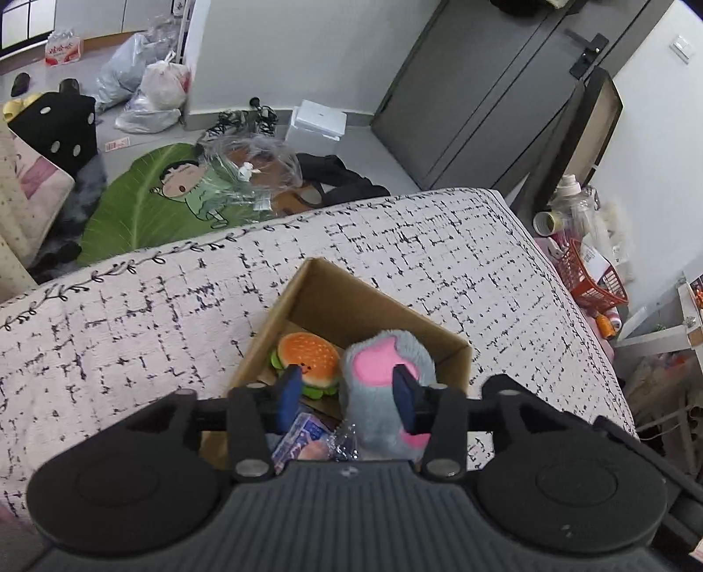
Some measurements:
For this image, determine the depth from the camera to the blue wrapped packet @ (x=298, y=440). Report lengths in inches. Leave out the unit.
8.5

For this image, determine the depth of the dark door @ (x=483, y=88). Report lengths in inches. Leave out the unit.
39.1

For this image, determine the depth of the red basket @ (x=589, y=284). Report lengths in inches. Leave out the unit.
20.7

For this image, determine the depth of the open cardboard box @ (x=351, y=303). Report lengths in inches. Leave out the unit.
10.5

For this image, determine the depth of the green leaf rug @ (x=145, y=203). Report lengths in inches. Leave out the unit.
31.5

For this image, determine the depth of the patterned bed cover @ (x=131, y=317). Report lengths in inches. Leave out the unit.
9.6

